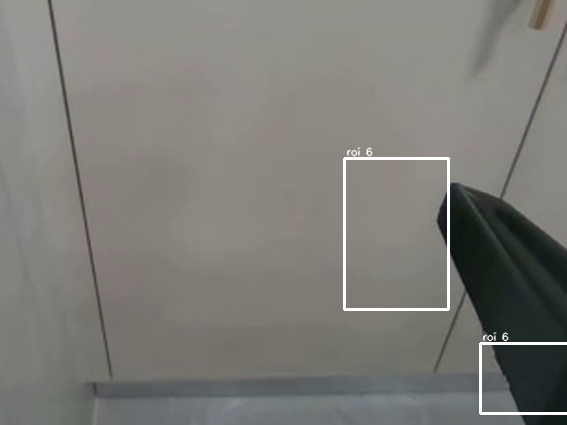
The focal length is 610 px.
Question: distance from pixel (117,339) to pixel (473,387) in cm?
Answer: Around 50.8 centimeters

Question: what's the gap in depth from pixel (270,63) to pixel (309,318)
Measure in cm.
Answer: Around 19.7 centimeters

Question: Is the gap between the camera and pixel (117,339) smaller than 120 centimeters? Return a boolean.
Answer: True

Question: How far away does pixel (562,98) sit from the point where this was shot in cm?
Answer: Around 55.3 centimeters

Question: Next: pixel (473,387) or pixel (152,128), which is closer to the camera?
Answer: Pixel (152,128)

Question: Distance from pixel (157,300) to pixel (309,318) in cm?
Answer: Around 17.5 centimeters

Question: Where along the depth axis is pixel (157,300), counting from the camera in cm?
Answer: Around 63.8 centimeters

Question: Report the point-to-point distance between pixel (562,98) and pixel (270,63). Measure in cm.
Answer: Around 25.2 centimeters

